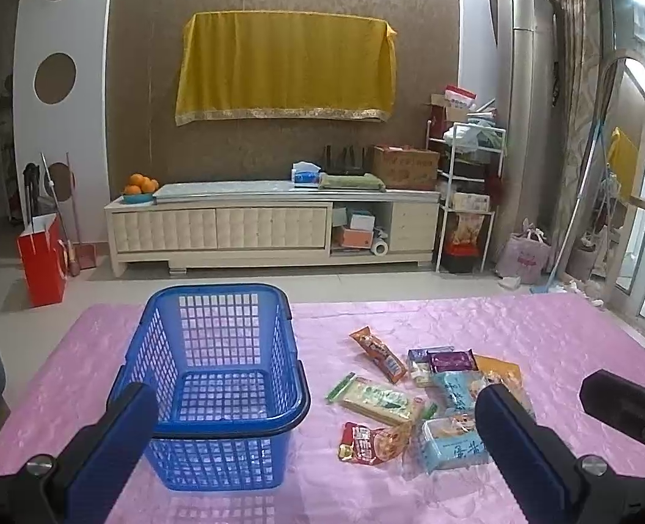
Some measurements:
> Give me the range from the camera to the light blue packet seen at x=452, y=442. Answer in millimetres.
350 millimetres.
> Give me the range from the camera to the point at x=28, y=315. Answer in millimetres.
1327 millimetres.
> Give me the range from the camera to the orange stick packet seen at x=379, y=353. Answer in millimetres.
530 millimetres.
> Give me the range from the camera to the empty blue plastic basket seen at x=220, y=384. Answer in millimetres.
475 millimetres.
> Give me the range from the camera to the green-and-cream packet seen at x=376, y=399. Answer in millimetres.
452 millimetres.
> Give me the range from the camera to the red packet seen at x=370, y=443. Answer in millimetres.
390 millimetres.
> Can you tell how far the white TV cabinet seen at x=272, y=225 is from the camera in millimetres?
1804 millimetres.
